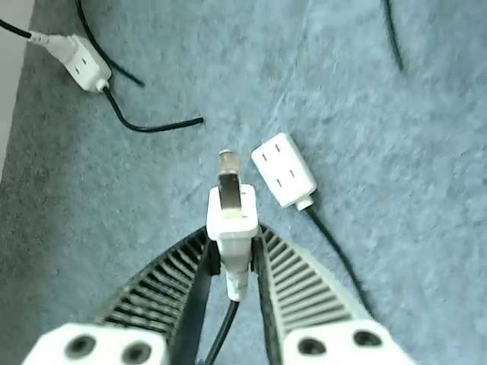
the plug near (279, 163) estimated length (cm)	5.6
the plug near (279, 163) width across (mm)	32
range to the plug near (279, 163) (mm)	251
